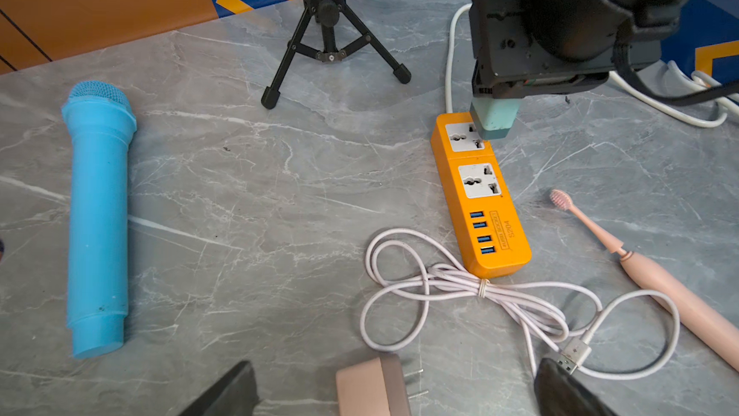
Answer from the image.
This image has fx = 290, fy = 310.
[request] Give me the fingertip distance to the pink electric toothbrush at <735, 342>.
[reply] 306 millimeters.
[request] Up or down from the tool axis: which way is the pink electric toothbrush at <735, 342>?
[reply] Down.
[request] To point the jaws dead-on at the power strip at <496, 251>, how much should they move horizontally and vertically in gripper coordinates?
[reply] Right: 82 millimeters; down: 48 millimeters.
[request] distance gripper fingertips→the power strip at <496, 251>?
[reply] 166 millimeters.
